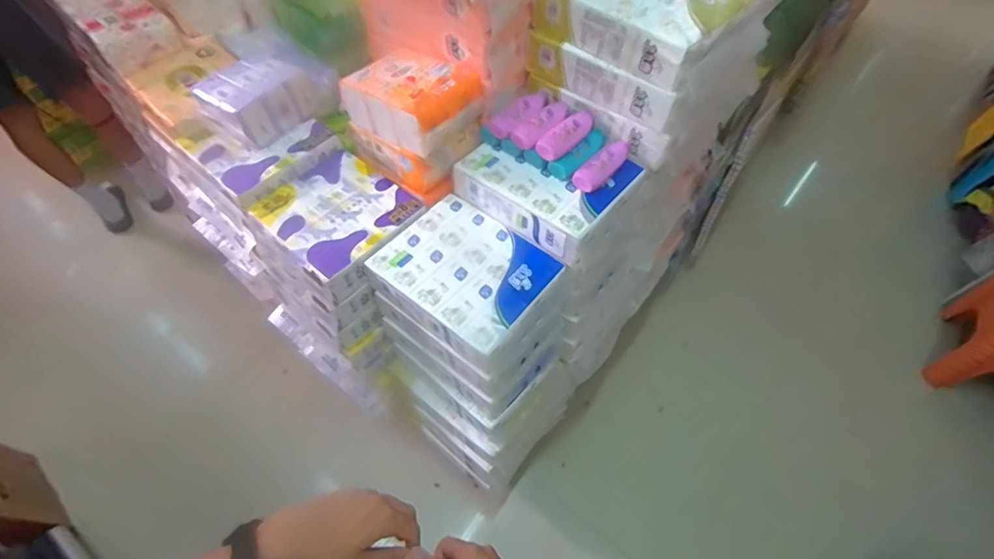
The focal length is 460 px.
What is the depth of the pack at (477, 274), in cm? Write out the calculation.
Edge pixels: (407, 227), (548, 330)
Real size ≈ 36.8 cm
Size in the image = √((548 − 407)² + (330 − 227)²) = 175 px
Distance from the camera = focal length × real size ÷ size in the image = 460 × 36.8 ÷ 175 = 96.7 cm
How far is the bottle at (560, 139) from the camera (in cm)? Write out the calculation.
Edge pixels: (539, 156), (592, 116)
Real size ≈ 13.9 cm
Size in the image = √((592 − 539)² + (156 − 116)²) = 66 px
Distance from the camera = focal length × real size ÷ size in the image = 460 × 13.9 ÷ 66 = 96.9 cm
